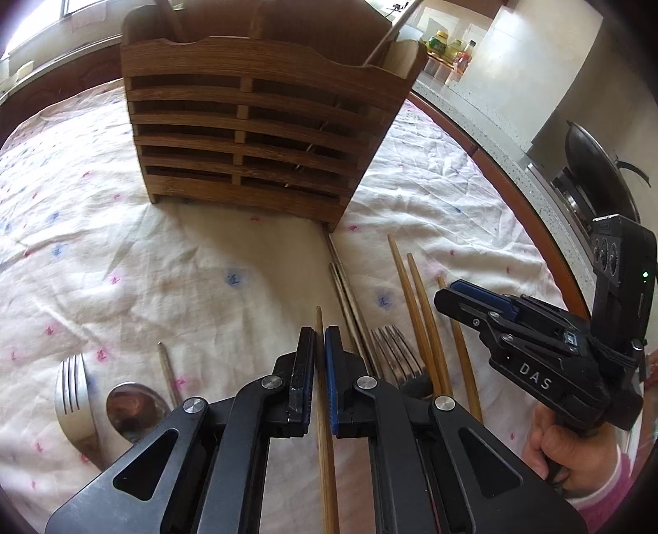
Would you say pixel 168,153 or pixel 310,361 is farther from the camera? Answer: pixel 168,153
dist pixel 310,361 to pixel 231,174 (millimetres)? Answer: about 115 millimeters
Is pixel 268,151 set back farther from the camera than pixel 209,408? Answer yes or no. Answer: yes
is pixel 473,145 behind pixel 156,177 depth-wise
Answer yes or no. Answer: yes
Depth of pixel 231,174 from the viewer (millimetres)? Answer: about 140 millimeters
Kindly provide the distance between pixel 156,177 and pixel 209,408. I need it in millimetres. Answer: about 143 millimeters
